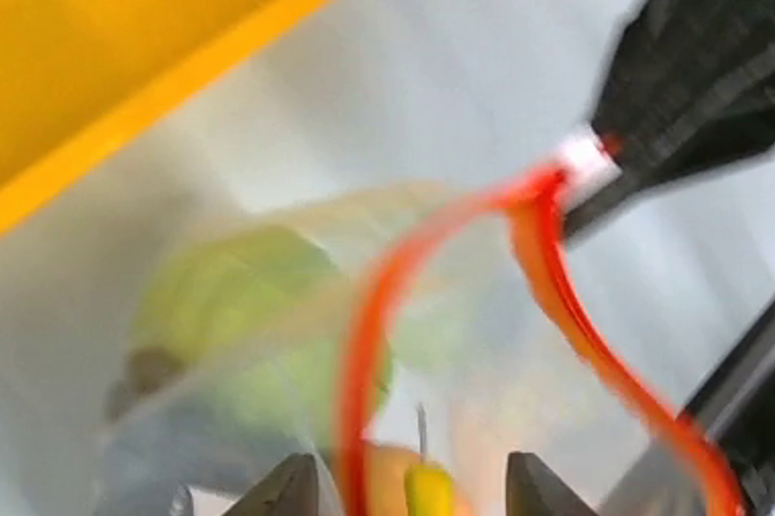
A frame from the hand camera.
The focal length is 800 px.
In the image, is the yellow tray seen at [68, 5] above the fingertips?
yes
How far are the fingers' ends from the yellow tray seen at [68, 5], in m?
0.287 metres
